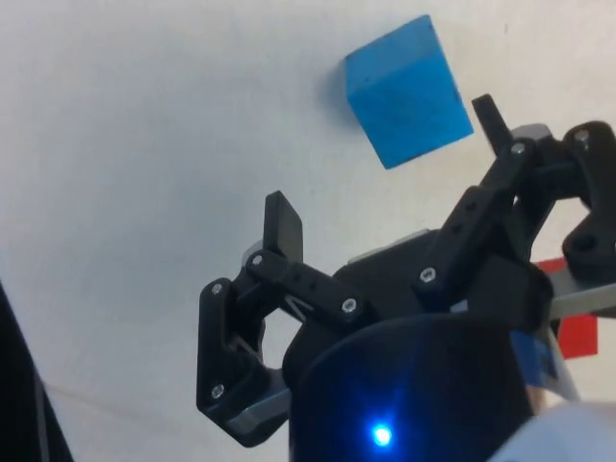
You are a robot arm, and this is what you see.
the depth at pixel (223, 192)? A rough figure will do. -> 39 cm
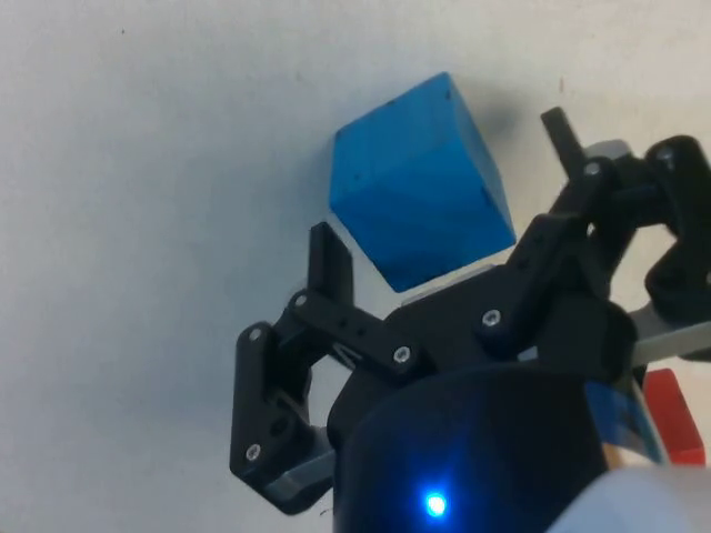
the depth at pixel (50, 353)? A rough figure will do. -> 36 cm
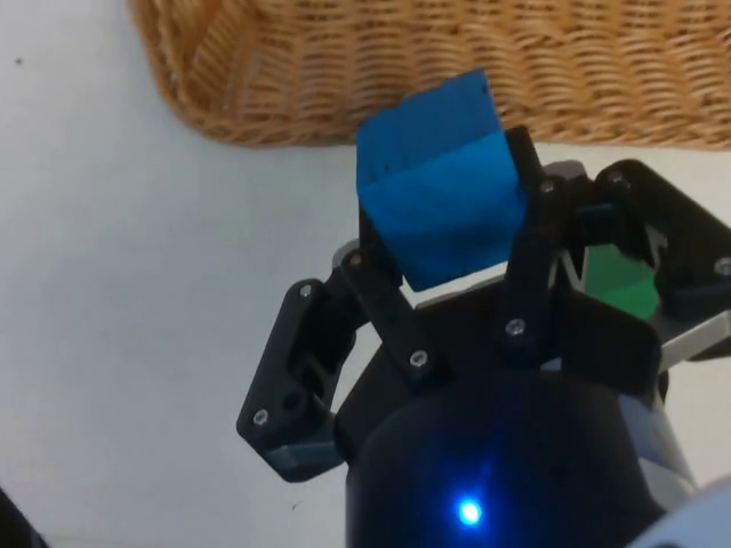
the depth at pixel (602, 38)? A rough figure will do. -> 32 cm
